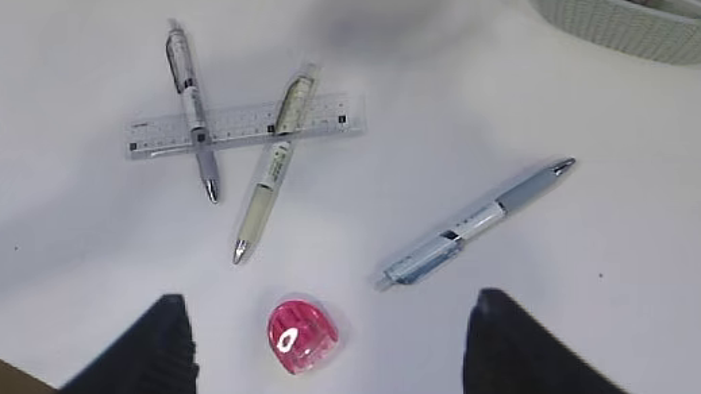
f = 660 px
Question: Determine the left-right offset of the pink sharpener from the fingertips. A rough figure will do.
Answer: Left: 9 mm.

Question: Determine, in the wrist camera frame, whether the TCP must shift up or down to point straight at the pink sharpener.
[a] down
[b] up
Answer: [a]

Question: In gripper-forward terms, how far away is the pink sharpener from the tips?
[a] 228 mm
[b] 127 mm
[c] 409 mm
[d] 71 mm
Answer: [a]

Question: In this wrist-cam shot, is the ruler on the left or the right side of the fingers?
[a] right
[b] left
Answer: [a]

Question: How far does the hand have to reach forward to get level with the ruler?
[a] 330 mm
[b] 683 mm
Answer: [a]

